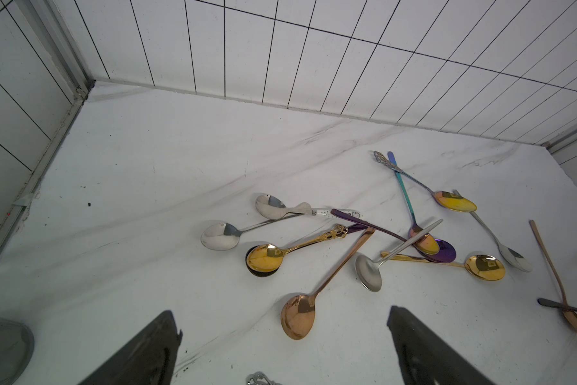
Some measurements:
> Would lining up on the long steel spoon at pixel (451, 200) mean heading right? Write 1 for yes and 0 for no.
1
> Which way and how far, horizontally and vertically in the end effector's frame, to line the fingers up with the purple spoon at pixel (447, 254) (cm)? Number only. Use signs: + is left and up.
-26.7, -14.7
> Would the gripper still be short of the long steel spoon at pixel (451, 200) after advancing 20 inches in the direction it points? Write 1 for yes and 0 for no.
0
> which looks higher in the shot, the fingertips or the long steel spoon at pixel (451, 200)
the long steel spoon at pixel (451, 200)
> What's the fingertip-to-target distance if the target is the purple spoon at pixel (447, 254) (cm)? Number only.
36.7
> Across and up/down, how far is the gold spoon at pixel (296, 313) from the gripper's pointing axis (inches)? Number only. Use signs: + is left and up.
-0.9, -5.9
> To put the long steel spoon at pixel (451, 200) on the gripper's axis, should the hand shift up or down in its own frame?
down
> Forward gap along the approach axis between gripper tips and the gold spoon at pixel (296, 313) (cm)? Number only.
11.0
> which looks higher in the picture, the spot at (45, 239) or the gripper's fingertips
the spot at (45, 239)
